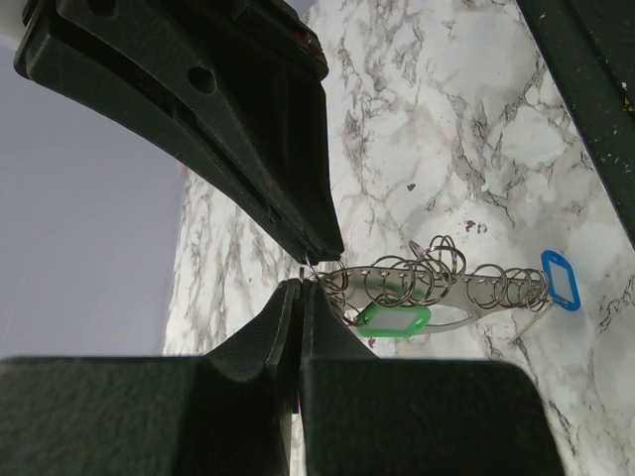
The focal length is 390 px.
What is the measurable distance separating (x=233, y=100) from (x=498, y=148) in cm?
25.7

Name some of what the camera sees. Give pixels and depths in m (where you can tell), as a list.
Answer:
- green key (394, 319): 0.191 m
- blue key (560, 280): 0.250 m
- keyring (437, 287)

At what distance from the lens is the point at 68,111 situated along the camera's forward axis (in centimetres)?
76.8

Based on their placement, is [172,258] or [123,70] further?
[172,258]

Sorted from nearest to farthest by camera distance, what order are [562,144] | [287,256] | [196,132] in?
1. [196,132]
2. [562,144]
3. [287,256]

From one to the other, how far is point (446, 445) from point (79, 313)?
29.83 inches

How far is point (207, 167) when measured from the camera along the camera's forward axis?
0.147m

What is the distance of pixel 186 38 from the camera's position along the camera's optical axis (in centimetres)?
11.9

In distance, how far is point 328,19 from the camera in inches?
23.62

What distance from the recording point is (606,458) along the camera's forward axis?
212 mm

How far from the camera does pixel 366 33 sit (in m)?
0.512

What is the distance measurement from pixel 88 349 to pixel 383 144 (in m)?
0.581

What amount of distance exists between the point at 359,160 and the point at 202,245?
1.255 ft

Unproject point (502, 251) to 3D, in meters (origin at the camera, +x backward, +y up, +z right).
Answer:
(-0.290, -0.006, 0.136)

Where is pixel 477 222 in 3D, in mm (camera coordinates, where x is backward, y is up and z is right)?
(-312, 16, 126)

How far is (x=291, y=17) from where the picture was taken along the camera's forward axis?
15.8cm

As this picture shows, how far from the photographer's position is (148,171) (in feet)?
2.785

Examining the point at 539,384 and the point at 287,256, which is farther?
the point at 287,256
